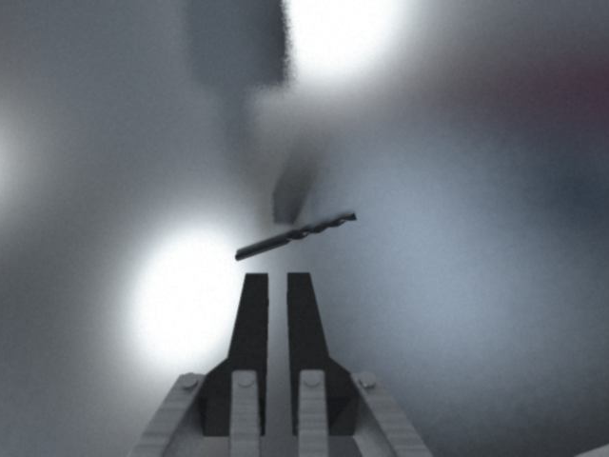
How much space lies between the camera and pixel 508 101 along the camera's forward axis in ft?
0.46

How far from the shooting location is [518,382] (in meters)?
0.22

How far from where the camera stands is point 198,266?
0.17 meters

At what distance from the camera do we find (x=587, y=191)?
0.16m

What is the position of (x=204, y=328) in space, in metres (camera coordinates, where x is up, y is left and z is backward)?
(-0.057, 0.058, -0.193)

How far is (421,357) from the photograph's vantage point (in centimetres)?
21.0

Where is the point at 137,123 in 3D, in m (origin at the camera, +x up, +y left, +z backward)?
(0.043, 0.068, -0.135)

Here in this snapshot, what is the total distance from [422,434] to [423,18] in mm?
254

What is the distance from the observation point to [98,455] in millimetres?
254

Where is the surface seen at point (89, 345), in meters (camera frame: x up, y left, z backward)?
(-0.069, 0.128, -0.196)

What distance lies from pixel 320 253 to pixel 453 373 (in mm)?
121

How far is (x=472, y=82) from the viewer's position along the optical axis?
13.5 centimetres

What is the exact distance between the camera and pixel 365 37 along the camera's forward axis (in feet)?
0.41

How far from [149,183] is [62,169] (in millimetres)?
38

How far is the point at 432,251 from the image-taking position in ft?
0.57
